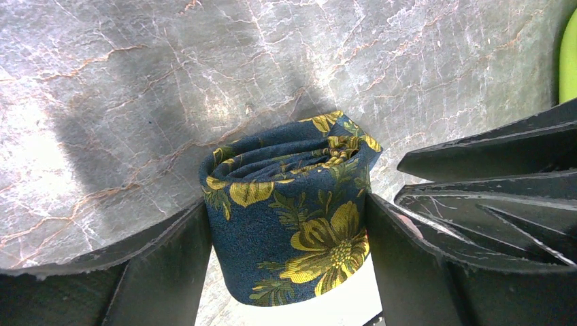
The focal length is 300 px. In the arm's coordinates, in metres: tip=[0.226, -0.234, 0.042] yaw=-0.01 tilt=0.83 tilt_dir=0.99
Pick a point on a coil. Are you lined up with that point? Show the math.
Coil: at (292, 204)
Spot straight below the gripper: (289, 200)
Gap right in the picture ≈ -0.016 m
Gap up in the picture ≈ 0.011 m
Picture right, in the arm's axes = (cos(yaw), sin(yaw)) = (cos(-0.01), sin(-0.01)) = (1.000, -0.010)
Picture up, in the arm's axes = (-sin(yaw), cos(yaw)) = (0.010, 1.000)
Move = gap right * picture right + gap up * picture up = -0.016 * (1.000, -0.010) + 0.011 * (0.010, 1.000) = (-0.016, 0.011) m
Target = tip + move = (0.226, -0.234) + (-0.016, 0.011) = (0.210, -0.223) m
Distance to move = sqrt((-0.016)^2 + 0.011^2) = 0.019 m
Lined up (within 0.02 m)? 0.019 < 0.02, so yes
